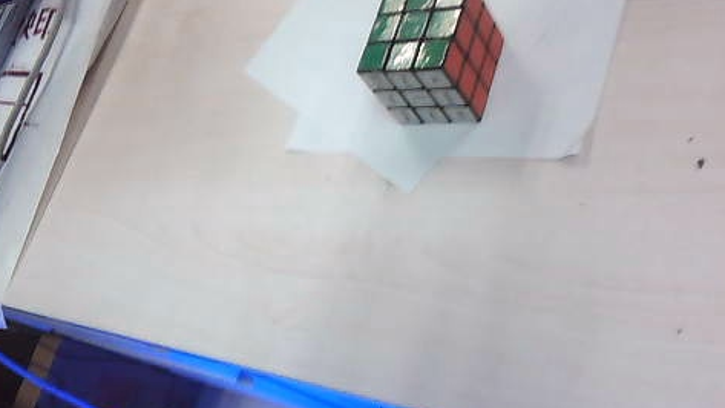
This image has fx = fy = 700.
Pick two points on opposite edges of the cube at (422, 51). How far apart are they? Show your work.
True size ≈ 8.5 cm
Opposite edges: (361, 53), (501, 49)
Size in the image = √((501 − 361)² + (53 − 49)²) = 140 px
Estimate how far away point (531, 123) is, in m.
0.40
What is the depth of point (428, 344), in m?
0.39
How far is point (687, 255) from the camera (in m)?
0.33
